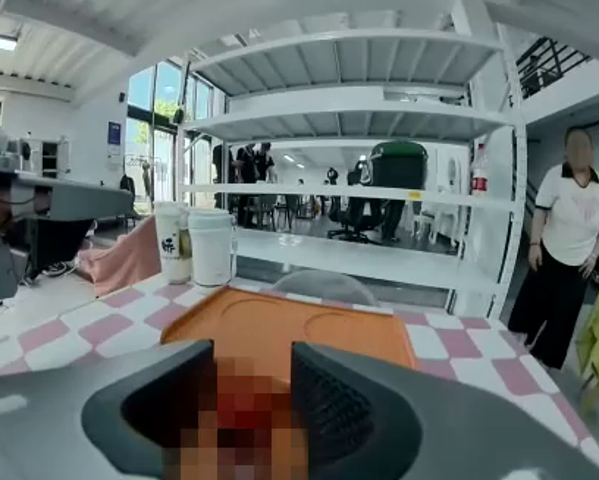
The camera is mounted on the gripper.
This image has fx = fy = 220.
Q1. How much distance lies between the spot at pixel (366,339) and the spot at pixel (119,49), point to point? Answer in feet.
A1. 10.8 ft

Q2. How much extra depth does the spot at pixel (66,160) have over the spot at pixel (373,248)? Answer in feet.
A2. 1.6 ft

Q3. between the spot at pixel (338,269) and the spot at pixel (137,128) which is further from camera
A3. the spot at pixel (137,128)

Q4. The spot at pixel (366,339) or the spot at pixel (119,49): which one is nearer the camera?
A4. the spot at pixel (366,339)

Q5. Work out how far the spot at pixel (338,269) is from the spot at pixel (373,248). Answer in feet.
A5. 1.9 ft

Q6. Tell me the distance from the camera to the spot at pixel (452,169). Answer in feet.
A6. 12.3 ft

